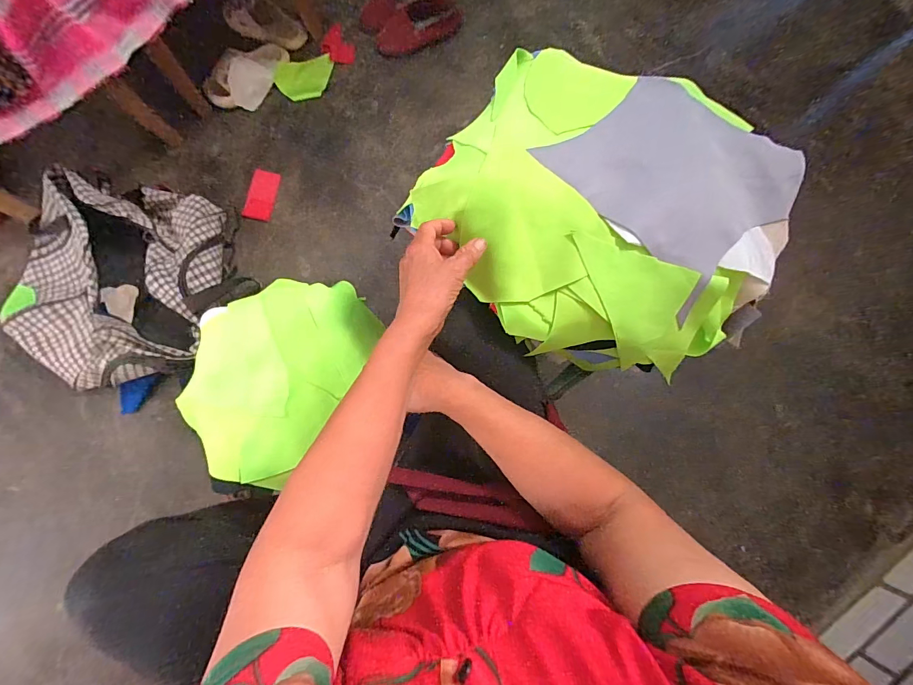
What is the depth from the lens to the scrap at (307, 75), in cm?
106.9
